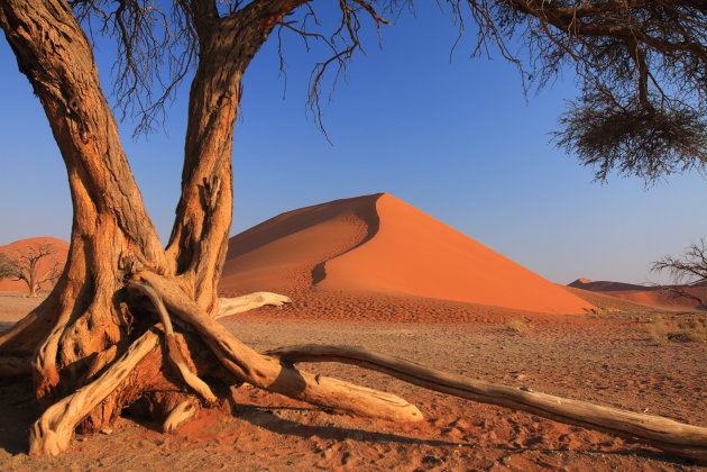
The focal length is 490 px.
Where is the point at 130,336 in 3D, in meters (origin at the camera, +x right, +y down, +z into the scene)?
(-1.88, 0.85, 4.11)

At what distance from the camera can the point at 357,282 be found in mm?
24312

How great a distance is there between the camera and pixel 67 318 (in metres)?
3.99

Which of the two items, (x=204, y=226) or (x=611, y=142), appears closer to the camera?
(x=204, y=226)

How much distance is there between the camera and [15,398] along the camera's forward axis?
4.20 m

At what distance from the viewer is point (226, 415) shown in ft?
12.7

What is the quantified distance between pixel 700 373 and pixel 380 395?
4.77m

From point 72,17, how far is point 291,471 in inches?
157

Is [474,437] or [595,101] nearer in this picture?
[474,437]

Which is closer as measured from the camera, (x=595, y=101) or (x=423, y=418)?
(x=423, y=418)

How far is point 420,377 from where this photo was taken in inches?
145

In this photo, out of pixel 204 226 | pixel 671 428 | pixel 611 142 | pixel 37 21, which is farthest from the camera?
pixel 611 142

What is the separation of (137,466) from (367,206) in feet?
135

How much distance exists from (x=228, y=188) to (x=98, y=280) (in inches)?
55.2

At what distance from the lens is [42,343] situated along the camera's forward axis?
379 centimetres

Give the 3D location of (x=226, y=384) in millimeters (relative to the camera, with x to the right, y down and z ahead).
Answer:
(-1067, 1246, 4070)

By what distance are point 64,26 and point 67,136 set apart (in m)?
0.87

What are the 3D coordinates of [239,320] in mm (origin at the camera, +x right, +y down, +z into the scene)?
(-3788, 2818, 16156)

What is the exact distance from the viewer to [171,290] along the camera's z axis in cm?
400

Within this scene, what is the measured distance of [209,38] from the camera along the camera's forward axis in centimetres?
473

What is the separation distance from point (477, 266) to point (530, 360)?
29.2m

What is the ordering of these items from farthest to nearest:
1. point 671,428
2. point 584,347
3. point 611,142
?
point 584,347 → point 611,142 → point 671,428

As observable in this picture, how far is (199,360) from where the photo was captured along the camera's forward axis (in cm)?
392
